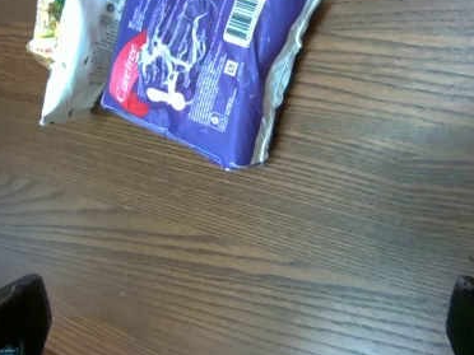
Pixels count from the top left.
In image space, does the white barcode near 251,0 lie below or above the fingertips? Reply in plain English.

The white barcode near 251,0 appears above the fingertips in the shot.

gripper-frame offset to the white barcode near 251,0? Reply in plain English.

Should be 0.002 metres to the right, 0.049 metres up and 0.183 metres forward.

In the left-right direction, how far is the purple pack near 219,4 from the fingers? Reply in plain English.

0.017 metres to the left to line up with the purple pack near 219,4.

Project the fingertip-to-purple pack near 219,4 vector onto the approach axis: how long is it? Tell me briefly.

Around 0.190 metres to go.

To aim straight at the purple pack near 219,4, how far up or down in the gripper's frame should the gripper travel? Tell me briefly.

The purple pack near 219,4 is 0.046 metres up.

